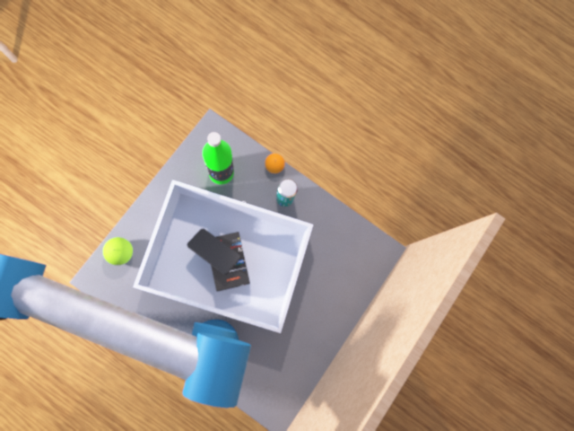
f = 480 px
viewer distance to the can @ column 286, row 192 = 1.30 meters
shallower of the spot at column 19, row 246 and the phone @ column 213, row 250 = the phone @ column 213, row 250
range the spot at column 247, row 383 to the can @ column 286, row 192 = 0.54 meters
the bottle @ column 218, row 159 depth value = 1.22 meters
